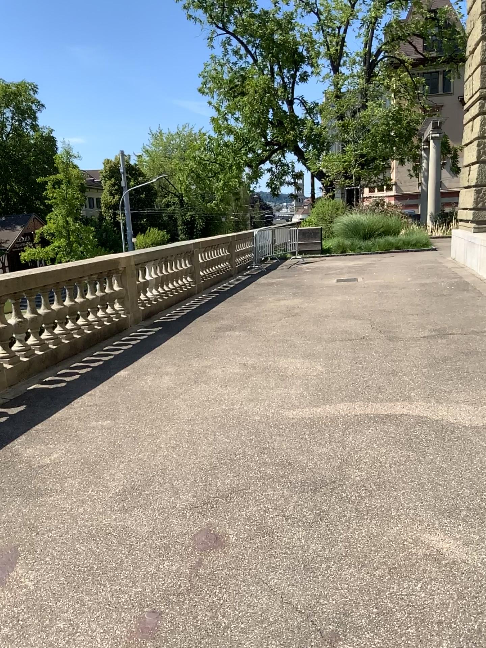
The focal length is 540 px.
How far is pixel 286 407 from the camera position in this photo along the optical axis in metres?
4.17

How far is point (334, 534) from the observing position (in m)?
2.51

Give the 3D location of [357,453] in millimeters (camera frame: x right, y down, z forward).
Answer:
(706, 837, 3309)

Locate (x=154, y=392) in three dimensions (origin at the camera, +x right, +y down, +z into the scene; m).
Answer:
(-0.80, 0.69, 4.92)

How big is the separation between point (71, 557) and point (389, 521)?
59.5 inches

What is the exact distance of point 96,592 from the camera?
225cm

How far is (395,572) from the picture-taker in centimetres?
221

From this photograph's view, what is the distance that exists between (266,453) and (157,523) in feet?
3.08

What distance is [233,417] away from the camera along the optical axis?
4.12 metres

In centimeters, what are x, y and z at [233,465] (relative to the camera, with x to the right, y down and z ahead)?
(-6, 92, 331)

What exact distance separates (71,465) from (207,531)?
1.29m

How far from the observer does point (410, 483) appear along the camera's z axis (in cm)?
289

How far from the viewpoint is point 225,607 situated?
2070 millimetres

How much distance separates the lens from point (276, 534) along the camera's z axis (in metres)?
2.56

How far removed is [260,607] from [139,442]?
6.34ft

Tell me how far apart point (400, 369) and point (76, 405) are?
287 cm

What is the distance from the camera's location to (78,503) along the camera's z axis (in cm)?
301
